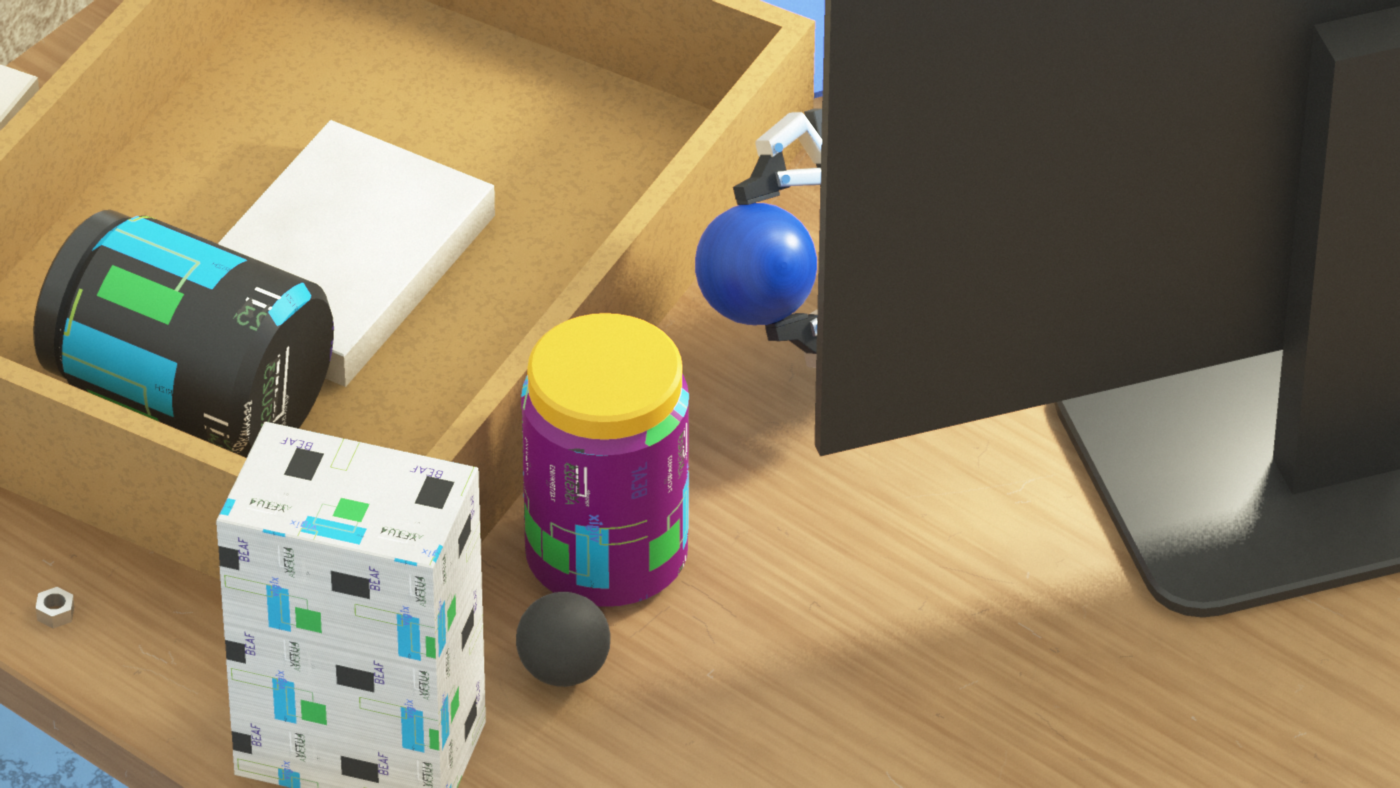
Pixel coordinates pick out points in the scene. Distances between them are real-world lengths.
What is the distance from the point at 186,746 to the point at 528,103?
17.70 inches

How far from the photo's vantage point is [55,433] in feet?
9.63

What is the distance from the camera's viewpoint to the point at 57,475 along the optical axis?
116.37 inches

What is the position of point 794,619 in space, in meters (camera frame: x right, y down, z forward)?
(0.043, 0.103, 2.927)

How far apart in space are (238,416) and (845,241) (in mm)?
319

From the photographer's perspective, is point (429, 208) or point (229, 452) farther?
point (429, 208)

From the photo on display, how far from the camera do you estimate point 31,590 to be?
2938 mm

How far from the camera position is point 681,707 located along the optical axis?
2.89 metres

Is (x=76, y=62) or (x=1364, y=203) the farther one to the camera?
(x=76, y=62)

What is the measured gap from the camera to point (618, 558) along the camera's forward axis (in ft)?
9.52

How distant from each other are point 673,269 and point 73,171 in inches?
11.80

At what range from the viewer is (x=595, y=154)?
3.14 m

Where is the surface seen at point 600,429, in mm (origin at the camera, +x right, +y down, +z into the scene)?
(-44, 16, 2847)

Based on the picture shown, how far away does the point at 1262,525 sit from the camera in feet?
9.70

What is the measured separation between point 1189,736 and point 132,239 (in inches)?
21.33

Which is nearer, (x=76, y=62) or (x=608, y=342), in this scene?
(x=608, y=342)

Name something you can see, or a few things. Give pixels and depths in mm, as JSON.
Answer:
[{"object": "nut", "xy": [51, 601], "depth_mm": 2928}, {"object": "ball", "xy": [755, 264], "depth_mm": 2928}]

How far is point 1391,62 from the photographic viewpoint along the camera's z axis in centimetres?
279.2
